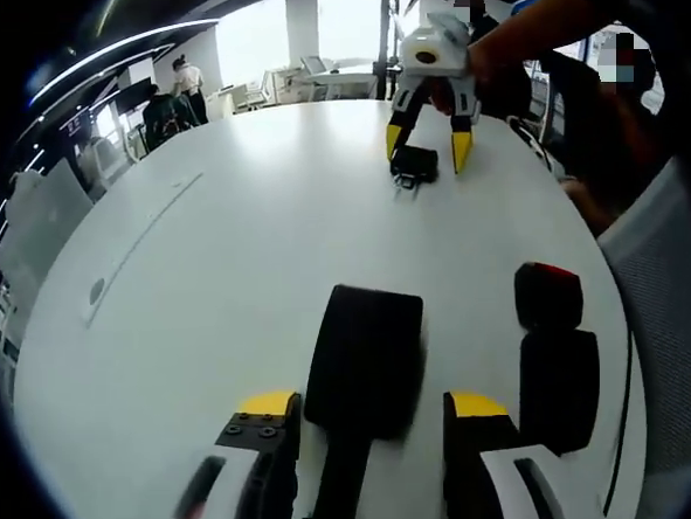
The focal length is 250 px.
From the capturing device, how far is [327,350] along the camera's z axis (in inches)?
4.32

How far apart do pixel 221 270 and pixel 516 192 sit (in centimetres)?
32.1

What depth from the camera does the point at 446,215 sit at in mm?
211

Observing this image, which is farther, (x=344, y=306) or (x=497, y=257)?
(x=497, y=257)

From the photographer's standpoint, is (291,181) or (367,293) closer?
(367,293)

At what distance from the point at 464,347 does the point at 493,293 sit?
0.163 ft

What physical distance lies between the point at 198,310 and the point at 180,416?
0.266 feet

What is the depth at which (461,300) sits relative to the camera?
15.1 centimetres

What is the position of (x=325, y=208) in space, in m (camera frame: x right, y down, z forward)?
(-0.019, -0.047, 0.228)

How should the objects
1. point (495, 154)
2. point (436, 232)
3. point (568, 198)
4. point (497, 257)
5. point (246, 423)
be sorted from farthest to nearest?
1. point (495, 154)
2. point (568, 198)
3. point (436, 232)
4. point (497, 257)
5. point (246, 423)

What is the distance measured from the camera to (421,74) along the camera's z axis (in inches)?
9.18

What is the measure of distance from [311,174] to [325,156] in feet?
0.172

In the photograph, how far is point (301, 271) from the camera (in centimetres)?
17.9

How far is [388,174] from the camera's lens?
264mm

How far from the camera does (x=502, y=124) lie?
0.438m

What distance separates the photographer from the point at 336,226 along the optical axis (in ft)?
0.687

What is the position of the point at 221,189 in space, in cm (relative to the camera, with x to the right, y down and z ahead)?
(-16.0, -9.0, 28.2)

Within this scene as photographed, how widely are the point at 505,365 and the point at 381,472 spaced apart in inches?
3.75

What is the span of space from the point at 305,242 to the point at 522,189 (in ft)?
0.860

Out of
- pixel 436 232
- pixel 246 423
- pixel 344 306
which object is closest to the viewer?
pixel 246 423

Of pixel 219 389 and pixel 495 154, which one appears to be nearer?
pixel 219 389

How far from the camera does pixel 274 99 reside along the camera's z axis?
358.4cm

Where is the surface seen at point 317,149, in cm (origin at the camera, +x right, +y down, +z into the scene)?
(-4.3, -15.9, 33.1)
